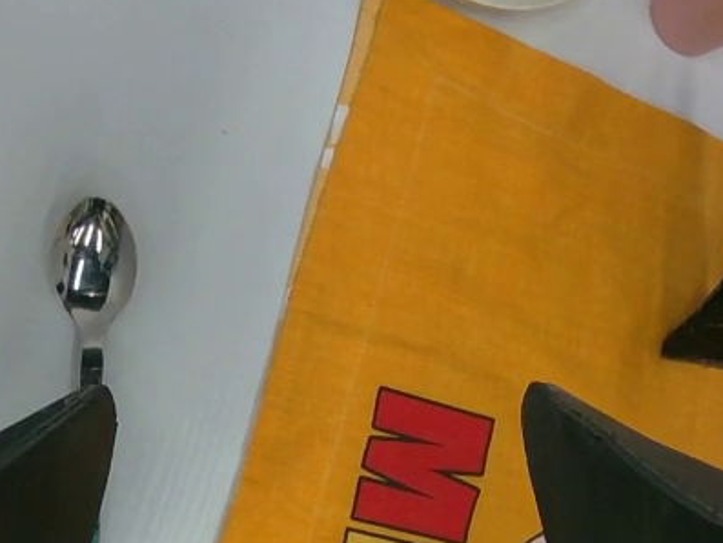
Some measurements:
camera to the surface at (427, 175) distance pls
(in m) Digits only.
0.434
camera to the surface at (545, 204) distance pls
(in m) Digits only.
0.460
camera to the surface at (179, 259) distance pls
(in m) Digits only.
0.377
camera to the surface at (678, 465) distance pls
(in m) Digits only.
0.100
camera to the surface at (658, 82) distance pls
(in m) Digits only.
0.509
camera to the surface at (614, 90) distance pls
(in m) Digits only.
0.493
